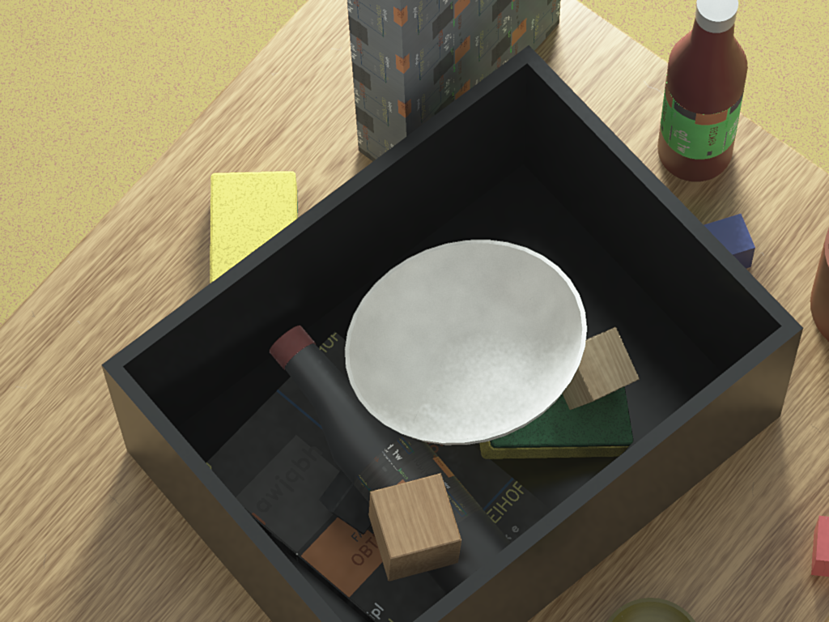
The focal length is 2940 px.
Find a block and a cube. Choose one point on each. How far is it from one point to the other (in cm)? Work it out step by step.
Block: at (414, 527), depth: about 203.6 cm
Cube: at (600, 369), depth: about 217.0 cm
Offset in the image plane: about 17.4 cm
Depth offset = 217.0 - 203.6 = 13.4 cm
Straight-line distance = sqrt(offset in the image plane^2 + depth offset^2) = sqrt(17.4^2 + 13.4^2) = 22.0 cm
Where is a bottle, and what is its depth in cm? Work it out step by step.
Position in the image: (703, 95)
Edges: (665, 84), (742, 94)
Size in pixels = sqrt((742 - 665)^2 + (94 - 84)^2) = 78 px
Real size: about 5.8 cm
Depth = focal length * real size / size in pixels = 2940 * 5.8 / 78 = 218.6 cm
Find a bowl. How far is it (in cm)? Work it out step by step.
Position in the image: (465, 342)
Edges: (348, 377), (583, 307)
Size in pixels = sqrt((583 - 348)^2 + (377 - 307)^2) = 245 px
Real size: about 17.6 cm
Depth = focal length * real size / size in pixels = 2940 * 17.6 / 245 = 211.2 cm
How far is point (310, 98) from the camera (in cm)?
236.2
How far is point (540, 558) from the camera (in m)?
2.068
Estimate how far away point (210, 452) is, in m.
2.238
